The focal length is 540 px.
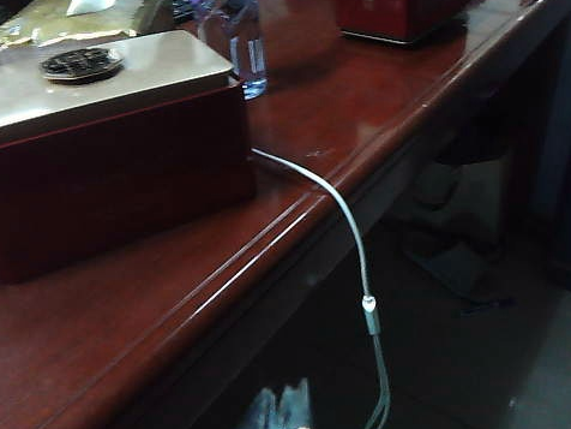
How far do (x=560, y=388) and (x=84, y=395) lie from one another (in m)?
0.999

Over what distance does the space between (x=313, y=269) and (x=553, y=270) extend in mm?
1038

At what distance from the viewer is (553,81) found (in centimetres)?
109.1

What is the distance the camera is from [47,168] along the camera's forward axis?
0.289 metres

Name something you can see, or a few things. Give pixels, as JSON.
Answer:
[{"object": "dangling white cable", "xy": [362, 256]}]

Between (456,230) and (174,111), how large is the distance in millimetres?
1082

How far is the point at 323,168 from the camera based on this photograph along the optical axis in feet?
1.270

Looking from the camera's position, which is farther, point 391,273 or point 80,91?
point 391,273

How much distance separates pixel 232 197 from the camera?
1.158 feet

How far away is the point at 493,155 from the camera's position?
114.9 cm

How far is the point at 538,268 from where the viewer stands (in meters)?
1.234

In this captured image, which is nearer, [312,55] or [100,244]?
[100,244]

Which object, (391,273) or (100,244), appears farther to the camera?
(391,273)

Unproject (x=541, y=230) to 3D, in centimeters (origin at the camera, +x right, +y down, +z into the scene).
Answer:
(64.0, 4.0, 133.1)

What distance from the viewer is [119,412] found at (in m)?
0.250

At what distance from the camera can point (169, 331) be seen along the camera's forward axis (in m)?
0.276

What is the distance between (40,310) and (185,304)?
0.242 feet

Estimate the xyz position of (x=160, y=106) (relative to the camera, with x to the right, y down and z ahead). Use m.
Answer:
(-0.068, -0.059, 0.301)
